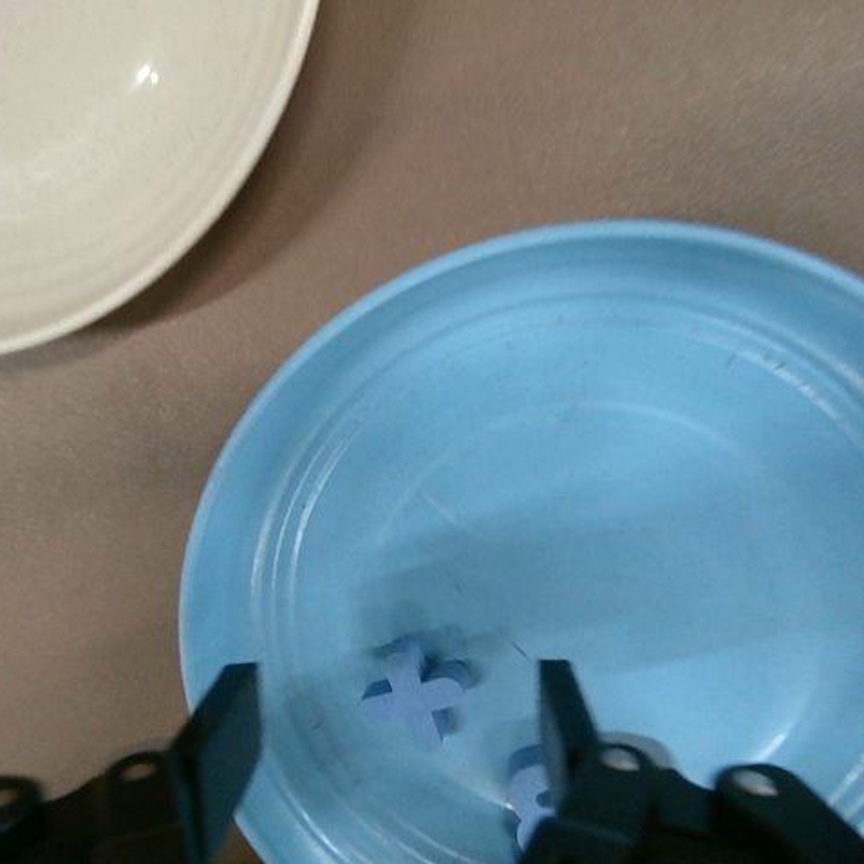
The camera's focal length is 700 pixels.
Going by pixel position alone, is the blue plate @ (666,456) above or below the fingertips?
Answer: Above
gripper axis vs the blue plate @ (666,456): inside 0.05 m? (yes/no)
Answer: No
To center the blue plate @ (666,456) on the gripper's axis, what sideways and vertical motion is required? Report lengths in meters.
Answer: right: 0.065, then up: 0.054
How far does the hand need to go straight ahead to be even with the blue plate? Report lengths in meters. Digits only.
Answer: 0.012
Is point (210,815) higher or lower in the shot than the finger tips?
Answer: Lower
